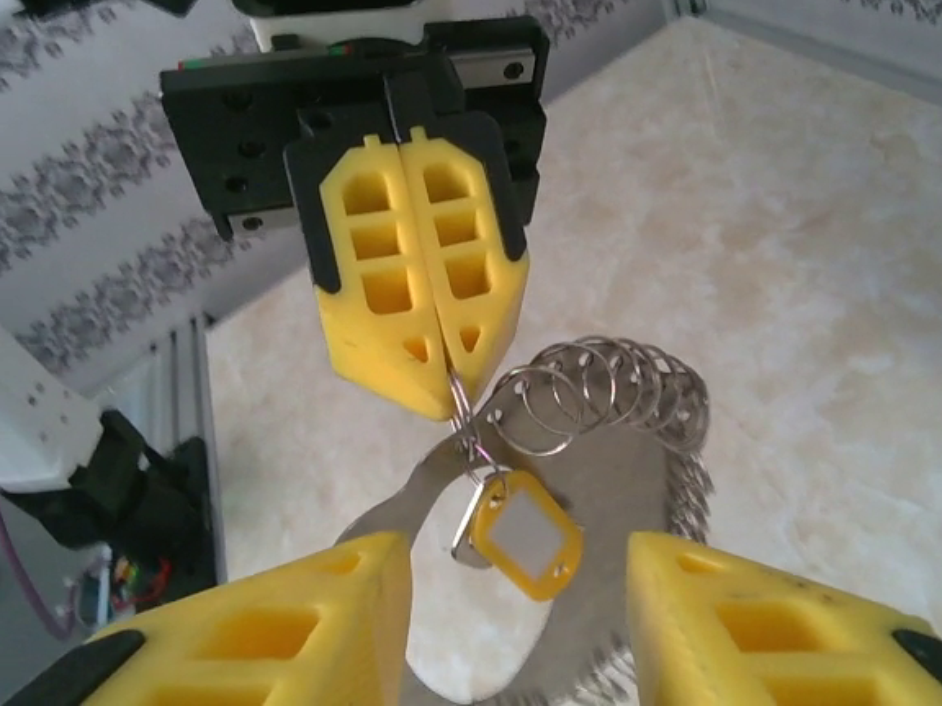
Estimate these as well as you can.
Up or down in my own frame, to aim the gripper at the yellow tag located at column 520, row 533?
It's down in the gripper's frame.

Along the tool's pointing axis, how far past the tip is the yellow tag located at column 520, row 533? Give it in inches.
That'd be 2.0in.

